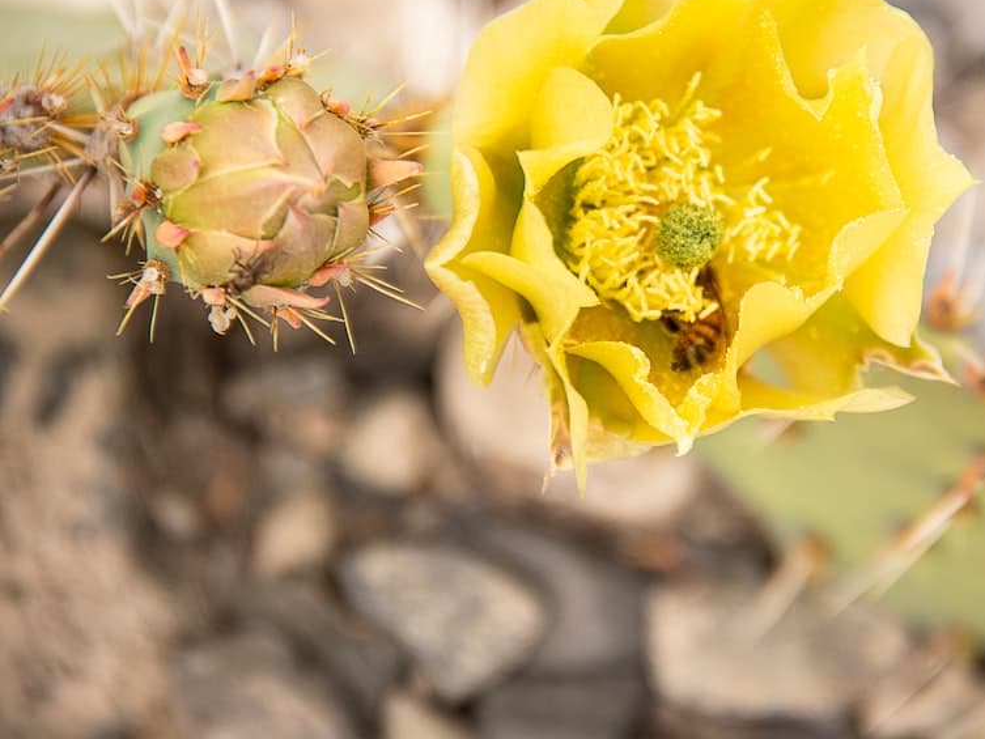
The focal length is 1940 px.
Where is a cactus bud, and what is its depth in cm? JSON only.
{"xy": [253, 191], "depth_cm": 22.8}
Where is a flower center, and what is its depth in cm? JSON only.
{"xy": [667, 212], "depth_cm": 27.1}
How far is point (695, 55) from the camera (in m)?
0.270
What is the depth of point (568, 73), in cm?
24.8
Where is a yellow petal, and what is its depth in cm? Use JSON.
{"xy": [920, 191], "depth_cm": 25.1}
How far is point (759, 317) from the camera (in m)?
0.246
